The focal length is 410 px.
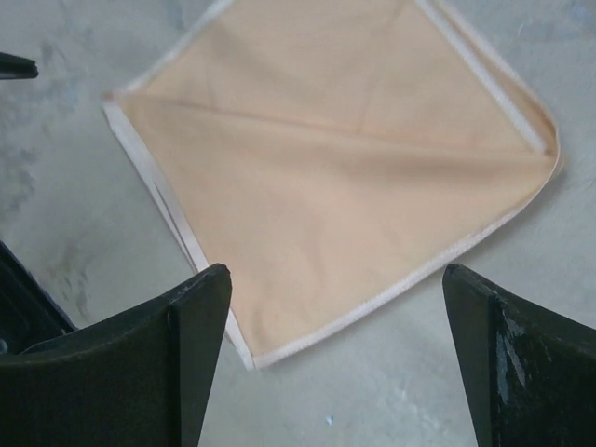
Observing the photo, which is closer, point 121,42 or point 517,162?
point 517,162

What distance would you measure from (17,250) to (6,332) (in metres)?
0.07

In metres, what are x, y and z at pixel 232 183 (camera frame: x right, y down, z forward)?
(-0.047, -0.029, 0.305)

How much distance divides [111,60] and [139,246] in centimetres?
16.3

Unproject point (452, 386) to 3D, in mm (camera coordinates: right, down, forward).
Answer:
(93, 98, 233)

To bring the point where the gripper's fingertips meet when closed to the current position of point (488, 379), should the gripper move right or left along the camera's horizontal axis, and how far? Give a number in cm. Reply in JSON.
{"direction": "right", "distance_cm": 3.6}

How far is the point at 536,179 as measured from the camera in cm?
22.3

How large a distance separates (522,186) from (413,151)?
0.226ft

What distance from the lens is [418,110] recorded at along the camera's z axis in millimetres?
254

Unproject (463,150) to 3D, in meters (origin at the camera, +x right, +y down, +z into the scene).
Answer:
(0.102, -0.045, 0.240)

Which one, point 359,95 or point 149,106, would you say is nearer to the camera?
point 359,95

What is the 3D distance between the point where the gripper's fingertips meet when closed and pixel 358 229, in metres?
0.12

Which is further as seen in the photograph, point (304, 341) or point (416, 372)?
point (304, 341)

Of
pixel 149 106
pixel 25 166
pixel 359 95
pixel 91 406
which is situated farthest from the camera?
pixel 25 166

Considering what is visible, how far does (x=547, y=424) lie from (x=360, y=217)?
19.7 centimetres

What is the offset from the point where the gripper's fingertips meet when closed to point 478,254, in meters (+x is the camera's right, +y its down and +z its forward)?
(0.094, 0.001, 0.084)

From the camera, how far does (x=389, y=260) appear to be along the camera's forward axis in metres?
0.25

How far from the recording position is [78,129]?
373 millimetres

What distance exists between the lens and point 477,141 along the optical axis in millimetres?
238

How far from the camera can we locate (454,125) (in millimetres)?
244

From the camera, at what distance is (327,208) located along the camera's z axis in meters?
0.27

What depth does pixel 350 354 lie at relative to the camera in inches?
10.25

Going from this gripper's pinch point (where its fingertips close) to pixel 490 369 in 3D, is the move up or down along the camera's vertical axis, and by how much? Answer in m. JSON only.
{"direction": "down", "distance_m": 0.021}

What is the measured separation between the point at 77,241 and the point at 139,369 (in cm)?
31.8

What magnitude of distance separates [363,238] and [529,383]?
18.5 centimetres

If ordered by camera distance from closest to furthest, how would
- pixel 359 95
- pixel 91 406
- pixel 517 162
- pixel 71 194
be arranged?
pixel 91 406, pixel 517 162, pixel 359 95, pixel 71 194

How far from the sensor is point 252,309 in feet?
0.95
